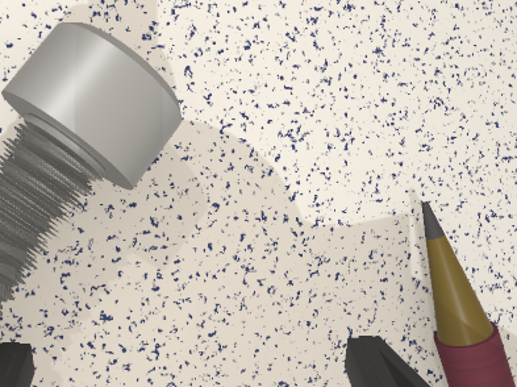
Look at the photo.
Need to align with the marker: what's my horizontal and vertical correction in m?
0.073 to the right, then 0.023 down
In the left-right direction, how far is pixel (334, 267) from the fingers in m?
0.038 to the right
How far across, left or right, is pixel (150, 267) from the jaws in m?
0.009 to the left
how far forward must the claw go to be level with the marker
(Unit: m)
0.023
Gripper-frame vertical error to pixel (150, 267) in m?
0.006 up
